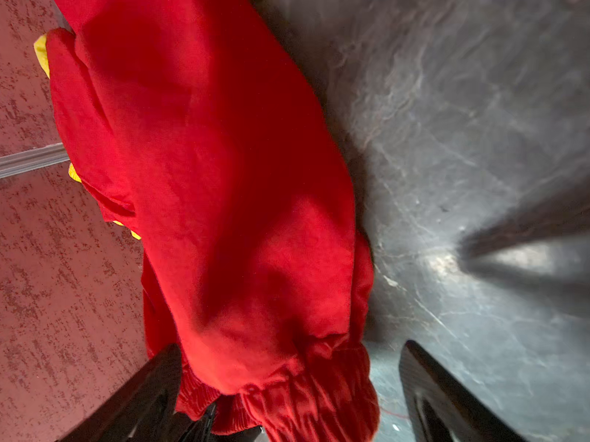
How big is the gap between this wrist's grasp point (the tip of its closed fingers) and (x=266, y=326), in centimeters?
1.6

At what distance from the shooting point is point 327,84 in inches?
4.23

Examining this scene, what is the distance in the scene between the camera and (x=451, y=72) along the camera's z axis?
7.8 centimetres

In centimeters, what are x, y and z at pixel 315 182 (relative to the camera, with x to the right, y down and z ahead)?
(0.8, -1.5, 10.1)

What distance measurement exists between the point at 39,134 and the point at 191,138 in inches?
32.71

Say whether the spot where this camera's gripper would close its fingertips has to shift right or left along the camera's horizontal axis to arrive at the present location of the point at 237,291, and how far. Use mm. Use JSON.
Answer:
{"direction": "left", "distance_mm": 20}

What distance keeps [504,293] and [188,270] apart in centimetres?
12.3

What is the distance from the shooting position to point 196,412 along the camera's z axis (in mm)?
246

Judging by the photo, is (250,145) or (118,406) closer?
(118,406)

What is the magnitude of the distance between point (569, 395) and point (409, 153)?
100 mm

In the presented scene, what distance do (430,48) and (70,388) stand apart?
89.6 cm

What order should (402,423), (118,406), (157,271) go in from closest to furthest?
(118,406) → (157,271) → (402,423)

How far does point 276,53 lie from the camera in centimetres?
10.0

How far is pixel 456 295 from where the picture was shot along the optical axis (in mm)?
108

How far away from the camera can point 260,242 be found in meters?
0.104

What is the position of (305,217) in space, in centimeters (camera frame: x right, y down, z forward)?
(0.4, -0.1, 10.2)

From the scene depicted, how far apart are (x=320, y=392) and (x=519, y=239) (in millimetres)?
94

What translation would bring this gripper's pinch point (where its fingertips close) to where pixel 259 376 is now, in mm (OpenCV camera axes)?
(-12, 15, 13)

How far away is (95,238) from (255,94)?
0.828 metres

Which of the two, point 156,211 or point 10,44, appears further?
point 10,44

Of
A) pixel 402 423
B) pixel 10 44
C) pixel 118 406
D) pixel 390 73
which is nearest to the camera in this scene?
pixel 118 406

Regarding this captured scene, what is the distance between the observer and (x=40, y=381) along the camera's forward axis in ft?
1.875

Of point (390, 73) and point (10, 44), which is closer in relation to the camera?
point (390, 73)

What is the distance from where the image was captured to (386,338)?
15.1 centimetres

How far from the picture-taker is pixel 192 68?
0.096m

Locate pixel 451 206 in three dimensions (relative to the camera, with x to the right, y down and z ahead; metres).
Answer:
(0.058, -0.005, 0.094)

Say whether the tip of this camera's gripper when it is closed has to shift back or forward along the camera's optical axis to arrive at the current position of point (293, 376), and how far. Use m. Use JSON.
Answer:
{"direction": "forward", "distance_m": 0.018}
